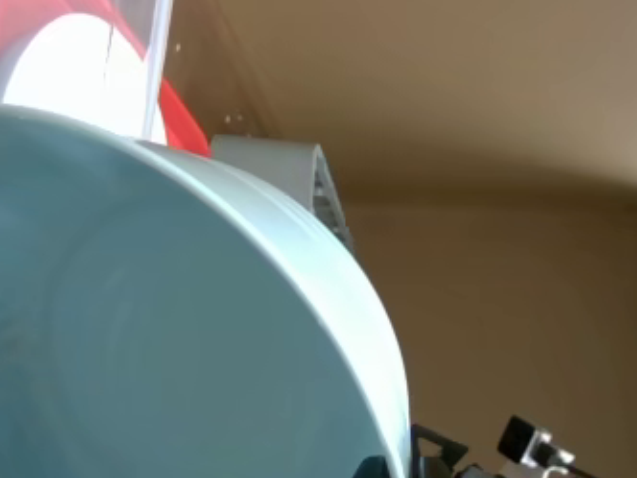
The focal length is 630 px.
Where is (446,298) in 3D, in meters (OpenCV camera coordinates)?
(0.241, 0.112, 1.148)

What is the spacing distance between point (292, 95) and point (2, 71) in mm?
526

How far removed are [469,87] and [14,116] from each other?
690 mm

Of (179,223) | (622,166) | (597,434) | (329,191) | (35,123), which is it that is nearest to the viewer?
(35,123)

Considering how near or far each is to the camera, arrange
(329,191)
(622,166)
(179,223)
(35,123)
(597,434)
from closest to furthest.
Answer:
(35,123) < (179,223) < (329,191) < (622,166) < (597,434)

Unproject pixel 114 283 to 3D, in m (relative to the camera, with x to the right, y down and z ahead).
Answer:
(-0.048, 0.011, 0.158)

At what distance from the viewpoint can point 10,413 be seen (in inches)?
6.14

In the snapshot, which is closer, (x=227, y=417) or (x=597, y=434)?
(x=227, y=417)

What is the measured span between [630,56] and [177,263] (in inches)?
25.58

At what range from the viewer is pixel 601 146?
85.6 centimetres

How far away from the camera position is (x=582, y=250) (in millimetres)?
1122

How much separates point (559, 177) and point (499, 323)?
0.30 m

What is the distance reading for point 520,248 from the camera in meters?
1.14

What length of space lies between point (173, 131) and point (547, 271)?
83.1cm

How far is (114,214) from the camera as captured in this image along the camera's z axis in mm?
147

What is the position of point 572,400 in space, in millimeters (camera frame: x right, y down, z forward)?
(463, 294, 1071)

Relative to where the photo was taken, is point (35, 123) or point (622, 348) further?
point (622, 348)

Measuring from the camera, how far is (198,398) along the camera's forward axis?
0.16 meters

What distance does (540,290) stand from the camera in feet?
3.68

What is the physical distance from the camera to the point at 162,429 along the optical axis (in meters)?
0.17

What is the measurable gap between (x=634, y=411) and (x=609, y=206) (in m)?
0.38

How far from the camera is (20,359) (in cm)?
15.8

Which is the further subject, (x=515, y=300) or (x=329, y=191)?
(x=515, y=300)
